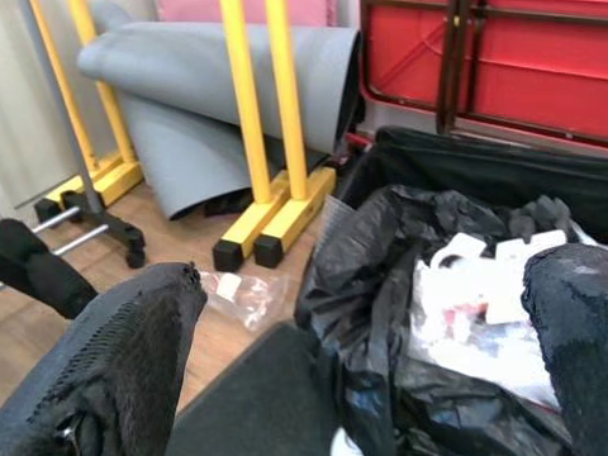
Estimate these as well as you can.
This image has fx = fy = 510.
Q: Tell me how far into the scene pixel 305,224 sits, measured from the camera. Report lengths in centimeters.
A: Around 116.7 cm.
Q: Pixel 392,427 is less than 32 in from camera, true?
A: yes
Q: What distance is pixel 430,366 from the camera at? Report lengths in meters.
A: About 0.620 m.
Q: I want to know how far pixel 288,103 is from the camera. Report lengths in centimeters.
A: It's 101.1 cm away.
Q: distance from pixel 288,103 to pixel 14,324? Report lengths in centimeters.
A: Roughly 69.7 cm in a straight line.
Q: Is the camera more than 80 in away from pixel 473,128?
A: no
